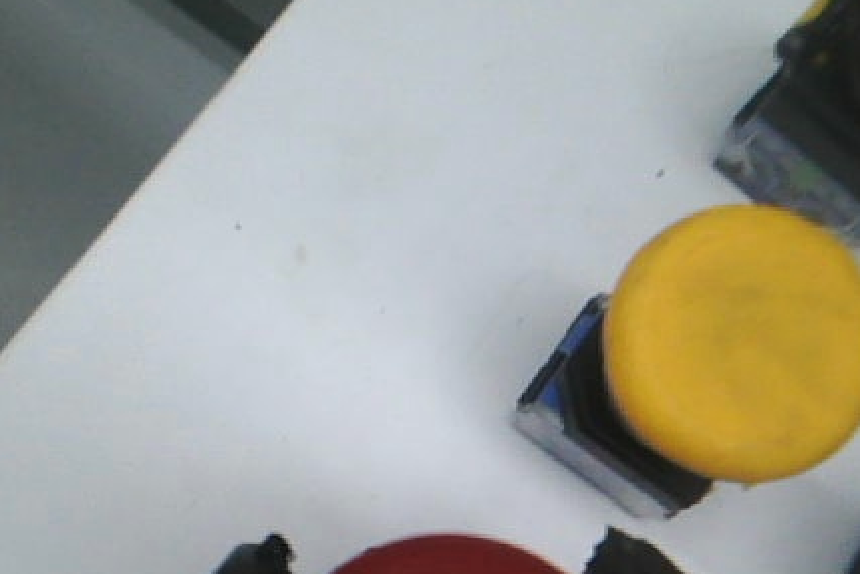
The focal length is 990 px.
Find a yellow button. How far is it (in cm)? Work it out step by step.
Location: (742, 321)
Edge pixels: (743, 206), (743, 482)
Size in pixels = 482 - 206 = 276 px
Real size ≈ 3.8 cm
Distance from the camera = focal length * real size / size in pixels = 990 * 3.8 / 276 = 13.6 cm
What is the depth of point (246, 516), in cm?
19.9
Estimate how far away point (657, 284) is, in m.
0.134
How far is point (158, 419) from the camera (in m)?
0.201
